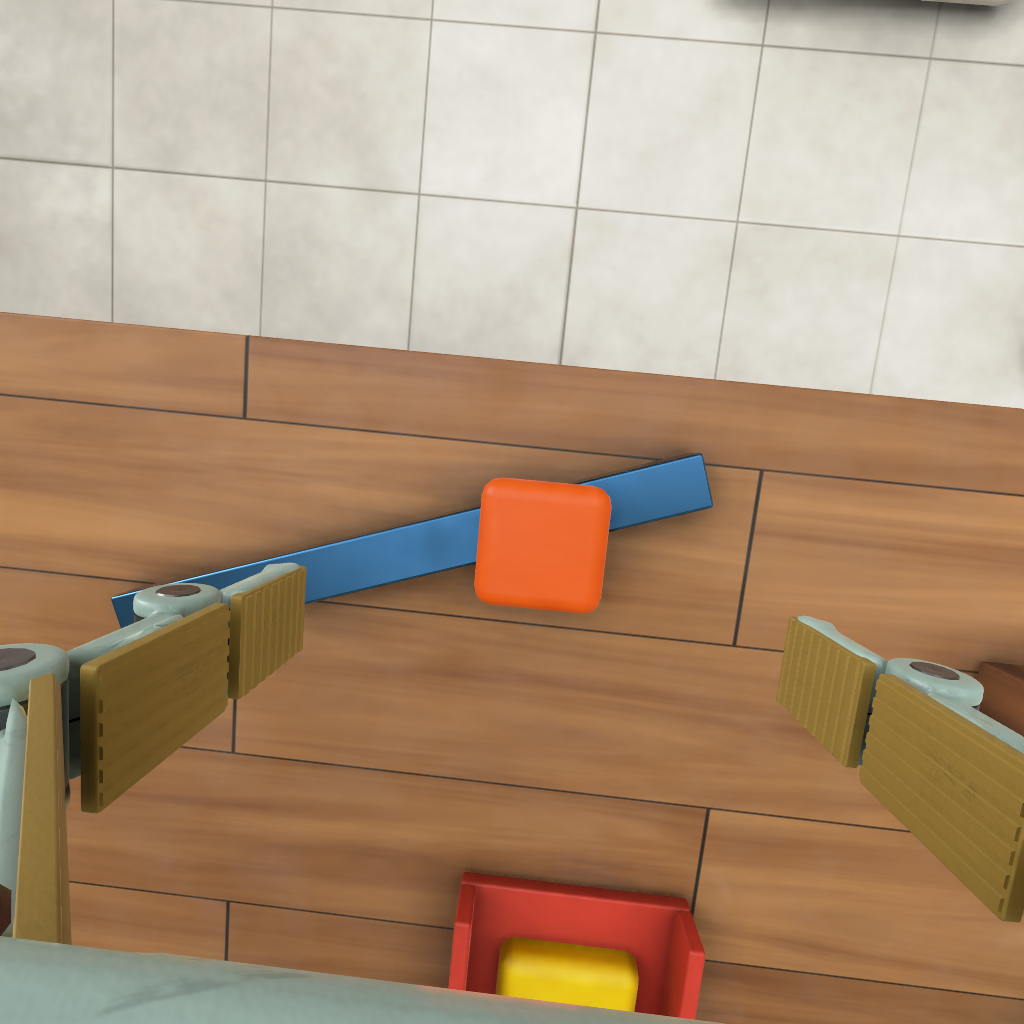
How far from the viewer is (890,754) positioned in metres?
0.134

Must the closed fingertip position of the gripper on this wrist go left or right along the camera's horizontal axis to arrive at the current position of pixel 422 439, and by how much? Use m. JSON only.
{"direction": "left", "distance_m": 0.065}

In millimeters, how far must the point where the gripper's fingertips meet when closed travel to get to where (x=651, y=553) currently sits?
149

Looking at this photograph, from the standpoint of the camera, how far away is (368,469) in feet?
1.060

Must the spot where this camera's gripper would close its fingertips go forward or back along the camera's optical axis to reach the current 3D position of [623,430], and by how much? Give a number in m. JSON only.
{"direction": "forward", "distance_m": 0.120}

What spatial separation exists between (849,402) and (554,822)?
32.0 cm

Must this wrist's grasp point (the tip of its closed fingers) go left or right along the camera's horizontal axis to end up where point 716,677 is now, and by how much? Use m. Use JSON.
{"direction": "right", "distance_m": 0.118}

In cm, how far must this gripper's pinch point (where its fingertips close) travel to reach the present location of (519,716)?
16.8

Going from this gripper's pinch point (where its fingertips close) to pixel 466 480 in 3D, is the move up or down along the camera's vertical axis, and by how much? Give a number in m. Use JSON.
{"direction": "up", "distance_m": 0.064}

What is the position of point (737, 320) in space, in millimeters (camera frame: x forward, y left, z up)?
(1007, -431, 366)

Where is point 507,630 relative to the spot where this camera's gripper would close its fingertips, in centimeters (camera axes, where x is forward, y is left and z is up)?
(13.7, 1.3, -3.0)

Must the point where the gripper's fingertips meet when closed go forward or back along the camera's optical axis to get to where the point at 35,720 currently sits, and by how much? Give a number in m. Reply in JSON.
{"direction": "back", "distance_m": 0.110}

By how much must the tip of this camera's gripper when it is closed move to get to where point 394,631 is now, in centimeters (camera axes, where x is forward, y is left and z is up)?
(14.0, 8.5, -3.2)

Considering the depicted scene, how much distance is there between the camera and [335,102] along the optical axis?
98.8 cm

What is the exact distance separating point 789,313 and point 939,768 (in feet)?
3.526

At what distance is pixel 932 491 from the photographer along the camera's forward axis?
0.312 meters

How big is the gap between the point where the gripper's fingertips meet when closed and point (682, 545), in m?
0.159

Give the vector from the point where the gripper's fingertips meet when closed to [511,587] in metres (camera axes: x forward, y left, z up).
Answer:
(0.085, 0.011, 0.004)

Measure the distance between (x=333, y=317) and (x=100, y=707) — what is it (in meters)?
1.056

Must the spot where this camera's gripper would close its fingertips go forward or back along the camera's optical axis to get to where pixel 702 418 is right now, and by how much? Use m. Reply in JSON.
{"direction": "forward", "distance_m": 0.117}
